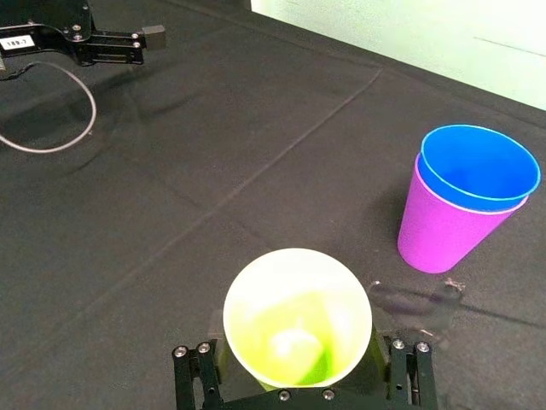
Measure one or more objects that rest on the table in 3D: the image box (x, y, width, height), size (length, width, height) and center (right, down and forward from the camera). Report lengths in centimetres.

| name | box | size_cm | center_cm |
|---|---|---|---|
| purple cup | [398, 155, 130, 119] | [6.0, 2.3, 7.8] | [10.9, 2.2, 22.0] |

